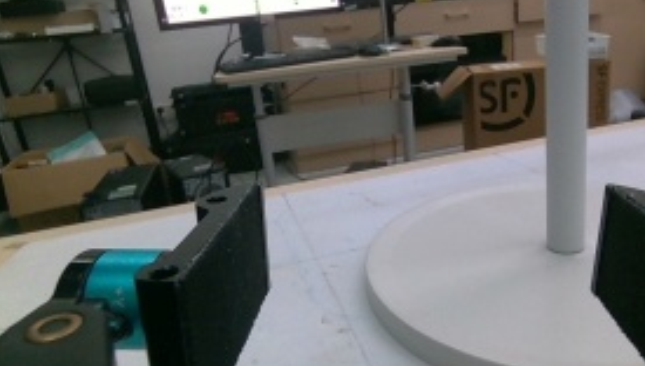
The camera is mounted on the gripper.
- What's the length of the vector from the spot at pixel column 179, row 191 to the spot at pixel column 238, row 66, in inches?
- Roughly 18.2 inches
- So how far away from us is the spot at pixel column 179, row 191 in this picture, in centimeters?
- Roughly 178.5 centimeters
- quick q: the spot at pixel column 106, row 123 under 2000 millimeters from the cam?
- No
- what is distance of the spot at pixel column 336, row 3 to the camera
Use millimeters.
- Roughly 1862 millimeters
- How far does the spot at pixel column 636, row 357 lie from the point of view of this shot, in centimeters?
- Roughly 18.4 centimeters
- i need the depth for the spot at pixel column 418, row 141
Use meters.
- Roughly 2.756 meters
